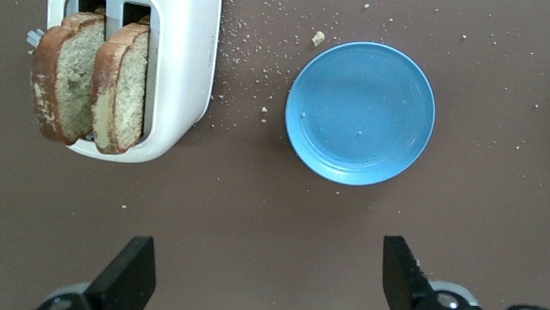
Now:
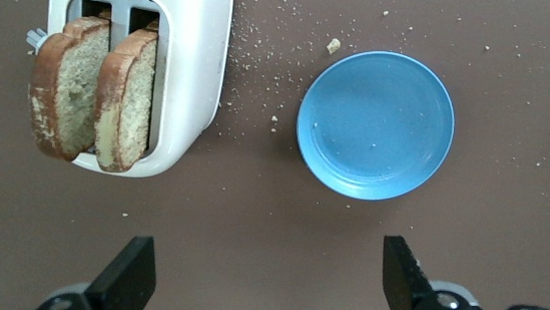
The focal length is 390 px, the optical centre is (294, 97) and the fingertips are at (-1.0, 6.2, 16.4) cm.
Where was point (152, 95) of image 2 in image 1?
[146, 84]
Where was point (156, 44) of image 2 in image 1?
[148, 36]
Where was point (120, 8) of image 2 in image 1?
[114, 3]
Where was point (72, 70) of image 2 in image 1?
[70, 60]
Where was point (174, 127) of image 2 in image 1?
[167, 115]
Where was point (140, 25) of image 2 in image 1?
[133, 19]
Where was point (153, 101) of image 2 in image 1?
[147, 90]
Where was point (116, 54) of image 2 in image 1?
[111, 43]
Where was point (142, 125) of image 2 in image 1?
[136, 112]
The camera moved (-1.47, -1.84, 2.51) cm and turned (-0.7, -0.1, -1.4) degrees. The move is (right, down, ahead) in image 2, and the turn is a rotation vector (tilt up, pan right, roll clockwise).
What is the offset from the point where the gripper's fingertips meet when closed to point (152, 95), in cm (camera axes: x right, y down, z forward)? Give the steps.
In image 1: (146, 84)
Lens distortion: small
With the camera's turn undone = (146, 84) rotated by (0.7, 0.1, 1.4) degrees = (147, 76)
Parallax in y = 76 - 95 = -19 px
Pixels from centre = 76 - 97 = -21 px
Depth = (focal length * move down - pixels from centre * move ahead) / parallax = (390 * (-1.84) - (-21) * 2.51) / (-19) = (-717.6 - (-52.71)) / (-19) = -664.89 / (-19) = 35.0 cm
Right of the camera = (x - centre x) * depth / focal length = (152 - 294) * 35.0 / 390 = -12.7 cm
Down from the camera = (y - centre y) * depth / focal length = (95 - 97) * 35.0 / 390 = -0.2 cm
Offset = (right, down, depth) - fingertips = (-12.7, -0.2, 35.0) - (-1.0, 6.2, 16.4) = (-11.7, -6.4, 18.6) cm
Between the fingers? no
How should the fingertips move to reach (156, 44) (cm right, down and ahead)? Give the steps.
In image 1: (148, 36)
Lens distortion: small
With the camera's turn undone = (148, 36) rotated by (0.7, 0.1, 1.4) degrees = (150, 28)
Parallax in y = 28 - 44 = -16 px
Pixels from centre = 28 - 97 = -69 px
Depth = (focal length * move down - pixels from centre * move ahead) / parallax = (390 * (-1.84) - (-69) * 2.51) / (-16) = (-717.6 - (-173.19)) / (-16) = -544.41 / (-16) = 34.0 cm
Right of the camera = (x - centre x) * depth / focal length = (156 - 294) * 34.0 / 390 = -12.0 cm
Down from the camera = (y - centre y) * depth / focal length = (44 - 97) * 34.0 / 390 = -4.6 cm
Offset = (right, down, depth) - fingertips = (-12.0, -4.6, 34.0) - (-1.0, 6.2, 16.4) = (-11.0, -10.8, 17.6) cm
Between the fingers? no
